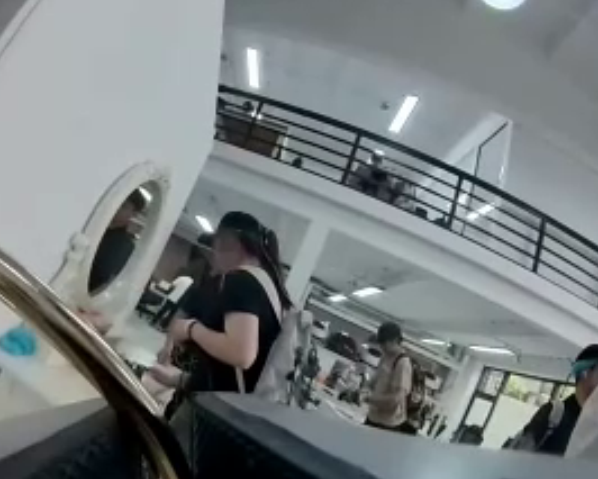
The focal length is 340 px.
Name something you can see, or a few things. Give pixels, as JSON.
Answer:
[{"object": "curved gold stem", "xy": [7, 275]}]

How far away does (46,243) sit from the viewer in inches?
32.33

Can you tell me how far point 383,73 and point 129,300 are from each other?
19.098ft

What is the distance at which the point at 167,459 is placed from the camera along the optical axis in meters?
0.087

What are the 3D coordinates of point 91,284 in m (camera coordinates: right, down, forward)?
(-0.867, 0.206, 1.251)

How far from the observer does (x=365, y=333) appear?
4.843 m

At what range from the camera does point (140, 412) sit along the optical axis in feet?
0.271

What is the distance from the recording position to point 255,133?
14.643 feet

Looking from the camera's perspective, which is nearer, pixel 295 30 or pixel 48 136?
pixel 48 136

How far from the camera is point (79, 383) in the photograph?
86.7cm

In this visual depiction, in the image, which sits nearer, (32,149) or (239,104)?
(32,149)

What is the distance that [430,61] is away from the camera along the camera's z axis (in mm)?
5593

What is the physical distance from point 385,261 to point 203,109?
350.4 centimetres

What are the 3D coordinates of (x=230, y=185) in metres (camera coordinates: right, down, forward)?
(-0.800, -0.656, 4.043)

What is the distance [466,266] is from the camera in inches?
177.85

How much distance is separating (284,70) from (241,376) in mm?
6016

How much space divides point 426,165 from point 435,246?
125.0 cm
